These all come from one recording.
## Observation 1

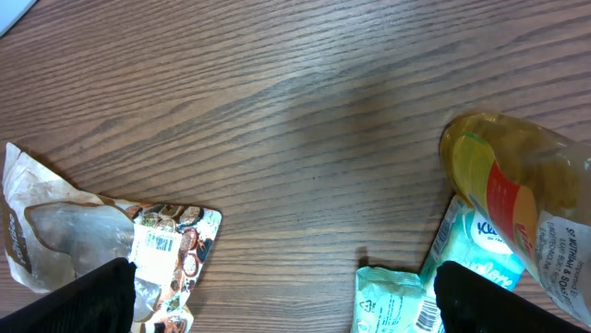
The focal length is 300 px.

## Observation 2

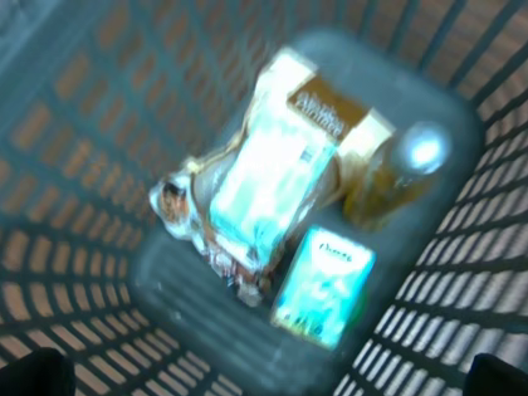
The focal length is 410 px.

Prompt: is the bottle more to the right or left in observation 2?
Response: right

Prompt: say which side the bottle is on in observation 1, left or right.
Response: right

